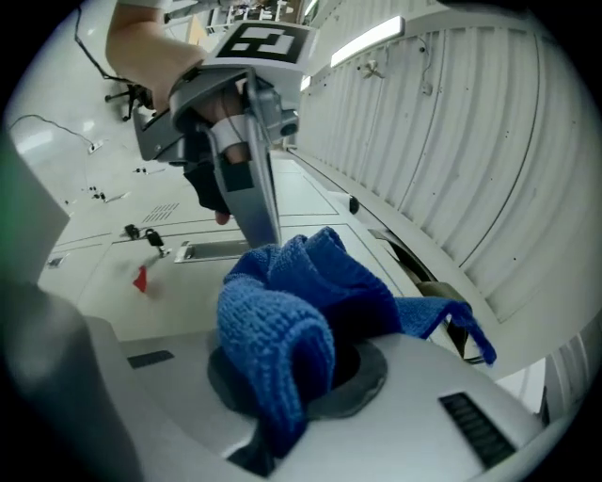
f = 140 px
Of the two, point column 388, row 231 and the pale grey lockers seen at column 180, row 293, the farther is point column 388, row 231.
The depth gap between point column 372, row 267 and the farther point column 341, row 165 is 1947 mm.
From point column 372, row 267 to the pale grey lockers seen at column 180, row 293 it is 220 mm.
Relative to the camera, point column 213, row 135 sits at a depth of 72 mm.
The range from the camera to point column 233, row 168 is 77 mm.
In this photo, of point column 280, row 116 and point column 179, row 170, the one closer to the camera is point column 280, row 116.
